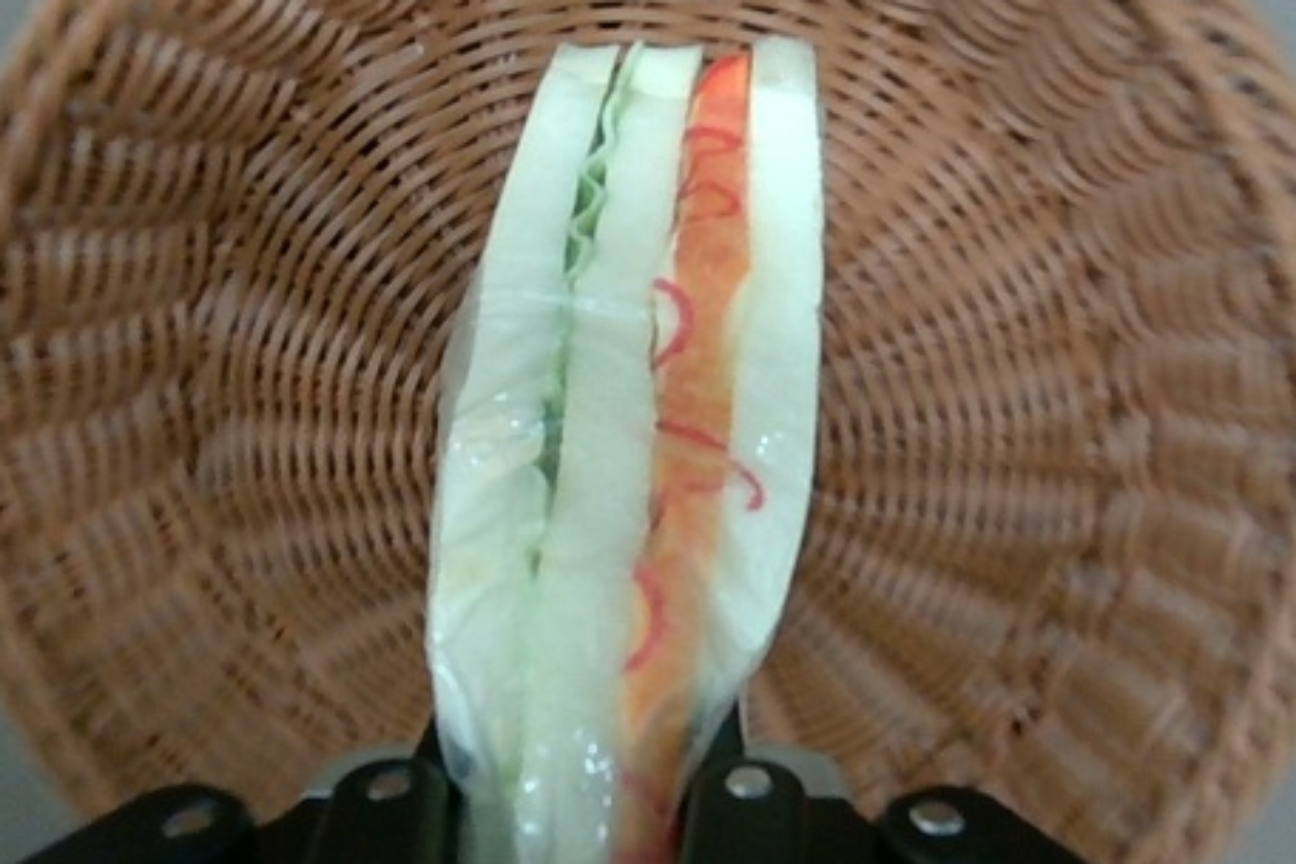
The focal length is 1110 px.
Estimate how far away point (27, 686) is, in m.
0.236
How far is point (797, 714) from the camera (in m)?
0.279
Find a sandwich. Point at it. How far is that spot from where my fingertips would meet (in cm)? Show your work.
Where the fingertips would meet: pixel (602, 697), depth ≈ 16.3 cm
Sandwich: pixel (638, 501), depth ≈ 14.3 cm
Ahead = object depth - fingertip depth = 14.3 - 16.3 = -2.0 cm
Right of the fingertips ≈ 0.6 cm
Down from the fingertips ≈ -3.2 cm
Straight-line distance = sqrt(ahead^2 + right^2 + down^2) = sqrt((-2.0)^2 + 0.6^2 + (-3.2)^2) = 3.8 cm
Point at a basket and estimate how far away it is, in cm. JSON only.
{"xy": [166, 331], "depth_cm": 25.4}
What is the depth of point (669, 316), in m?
0.155
